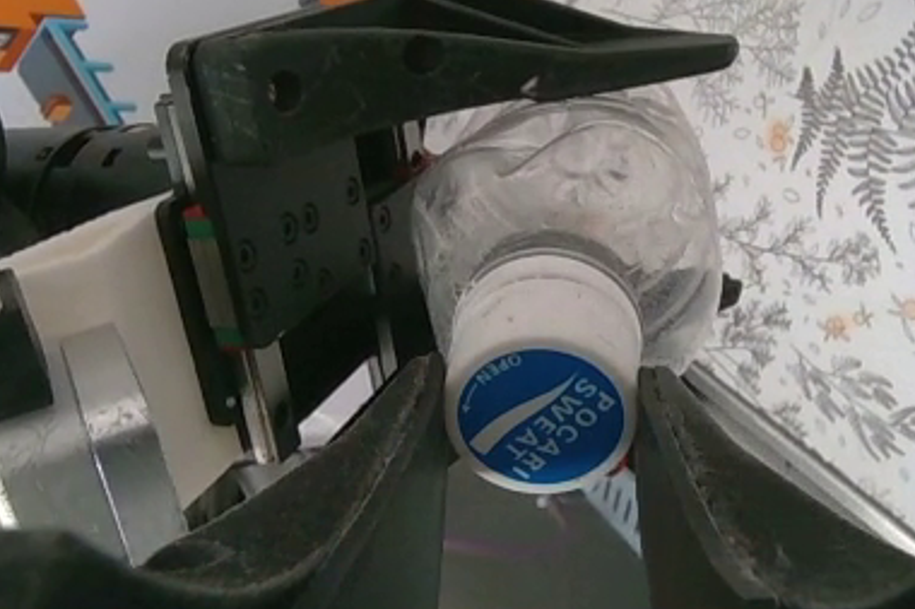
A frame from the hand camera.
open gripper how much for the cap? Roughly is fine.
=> ~3 centimetres
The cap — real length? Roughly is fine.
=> ~4 centimetres
